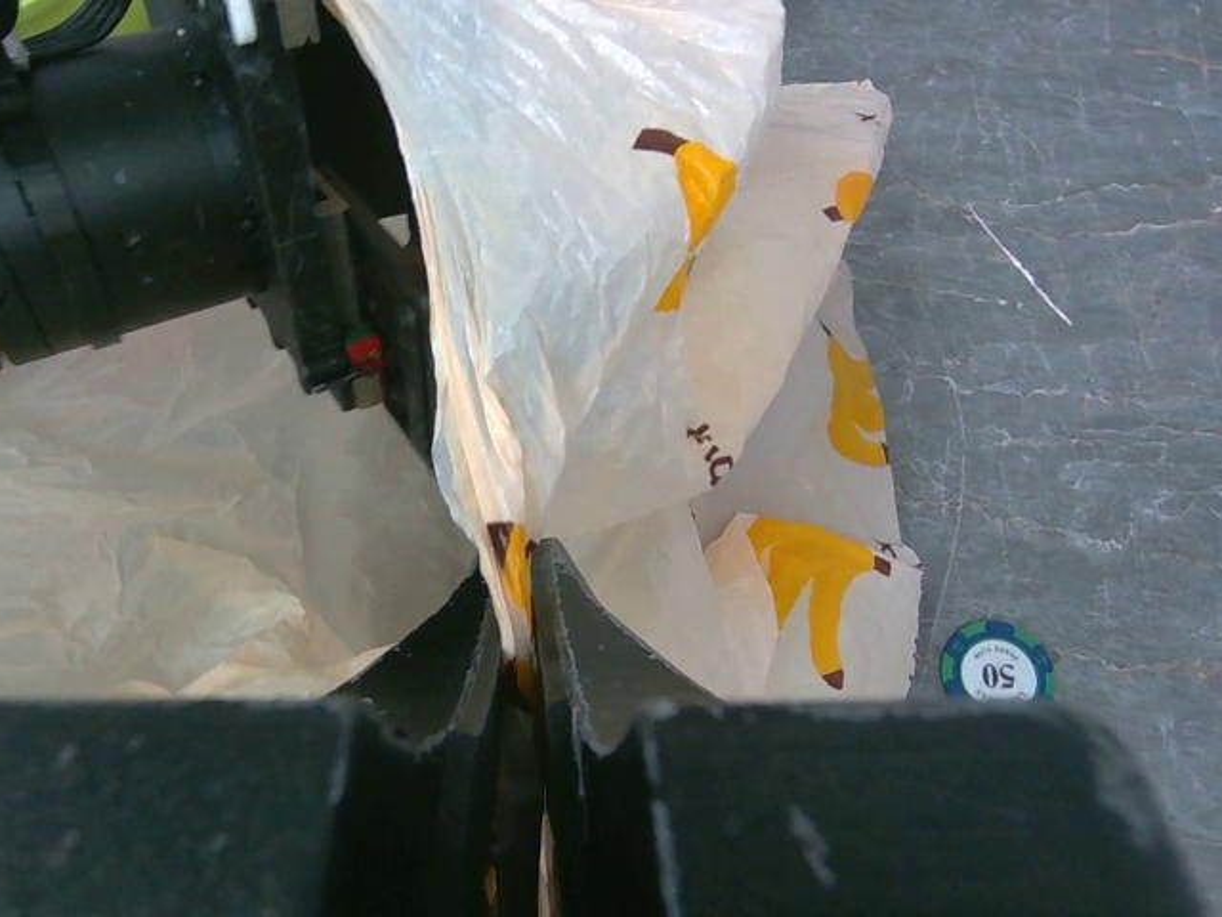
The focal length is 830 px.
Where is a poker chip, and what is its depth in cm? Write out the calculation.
Location: (997, 660)
Edges: (942, 660), (1051, 660)
Size in the image = 1051 − 942 = 109 px
True size ≈ 3.9 cm
Depth = focal length × true size / size in the image = 830 × 3.9 / 109 = 29.7 cm
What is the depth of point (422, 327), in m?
0.163
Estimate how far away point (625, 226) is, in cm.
12.6
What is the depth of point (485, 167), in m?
0.125
